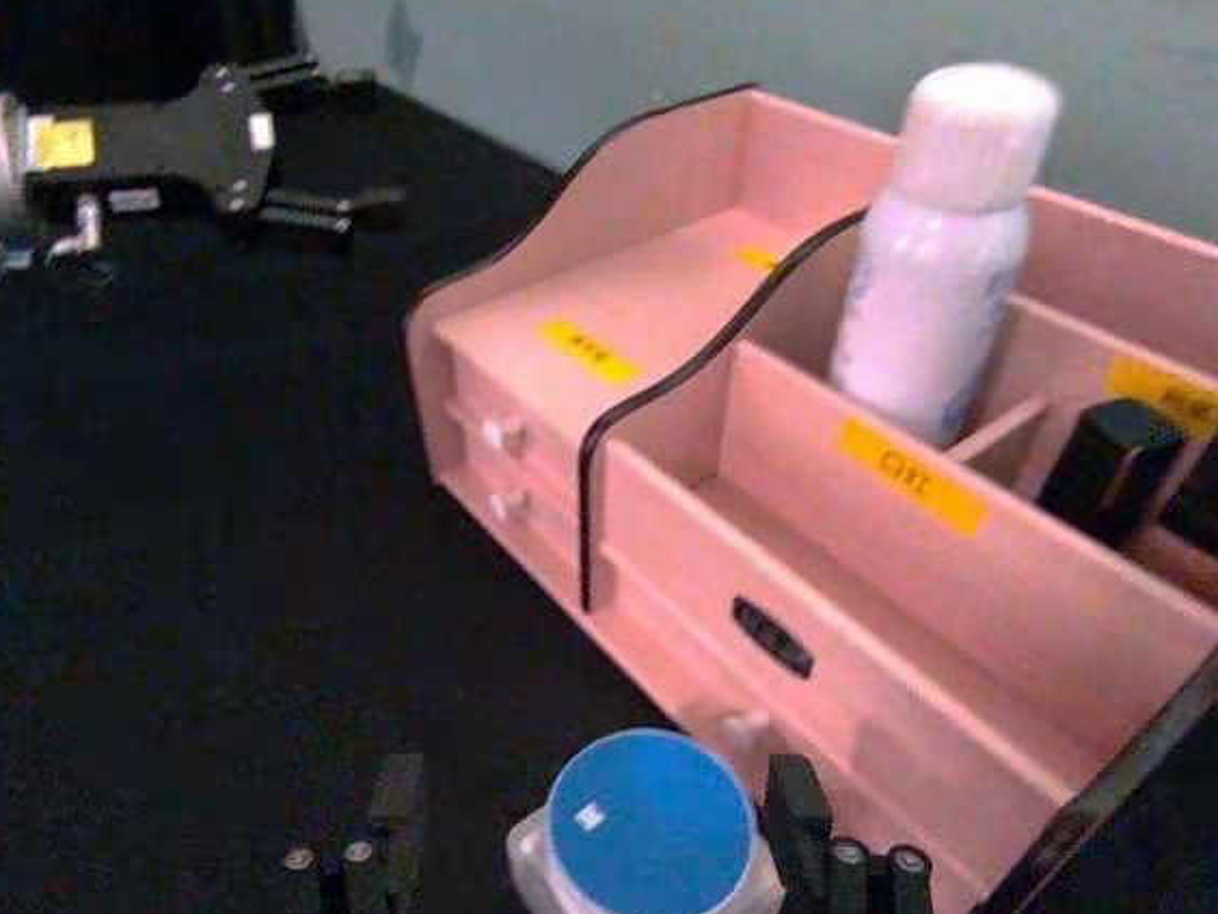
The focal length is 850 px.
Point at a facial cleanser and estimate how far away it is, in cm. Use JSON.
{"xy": [944, 251], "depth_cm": 22.6}
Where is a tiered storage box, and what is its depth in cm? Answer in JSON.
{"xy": [627, 361], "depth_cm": 32.0}
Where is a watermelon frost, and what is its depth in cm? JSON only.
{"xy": [648, 843], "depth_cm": 21.4}
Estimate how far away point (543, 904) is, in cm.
23.5
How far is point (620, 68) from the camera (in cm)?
56.5
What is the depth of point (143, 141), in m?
0.350
